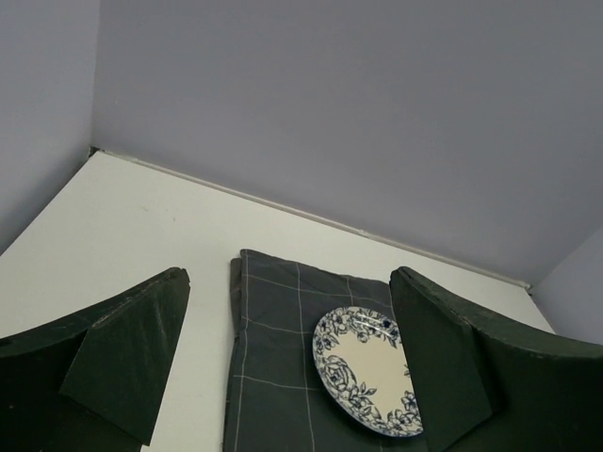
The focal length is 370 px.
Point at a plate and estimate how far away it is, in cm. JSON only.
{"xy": [367, 363], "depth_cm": 56.6}
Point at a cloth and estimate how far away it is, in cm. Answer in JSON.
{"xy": [273, 358], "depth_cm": 50.9}
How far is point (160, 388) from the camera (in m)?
0.122
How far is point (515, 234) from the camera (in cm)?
92.5
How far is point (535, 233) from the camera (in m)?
0.924
